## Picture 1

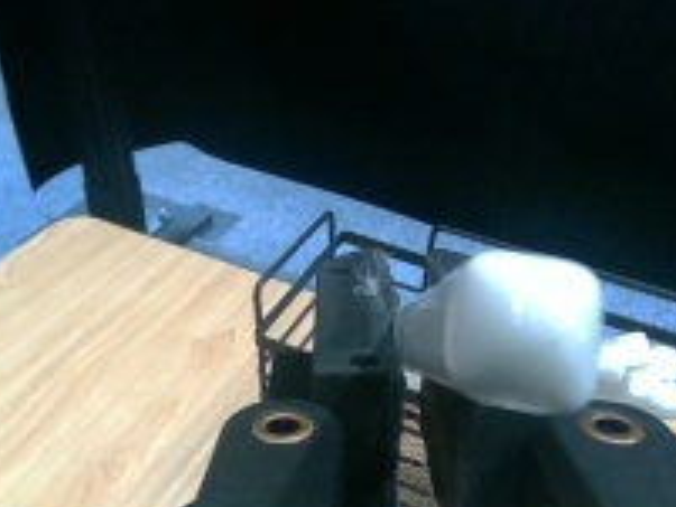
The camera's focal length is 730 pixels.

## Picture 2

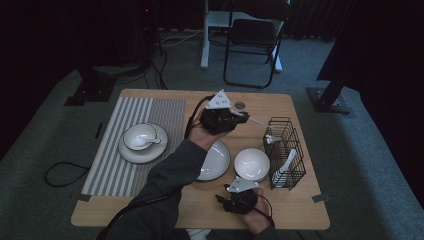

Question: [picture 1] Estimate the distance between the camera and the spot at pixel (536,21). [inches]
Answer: ~44.1 in

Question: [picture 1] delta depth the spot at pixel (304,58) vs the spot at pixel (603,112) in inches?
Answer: ~8.1 in

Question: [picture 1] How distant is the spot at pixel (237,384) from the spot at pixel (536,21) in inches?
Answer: ~34.8 in

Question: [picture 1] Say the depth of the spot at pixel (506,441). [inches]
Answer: ~3.0 in

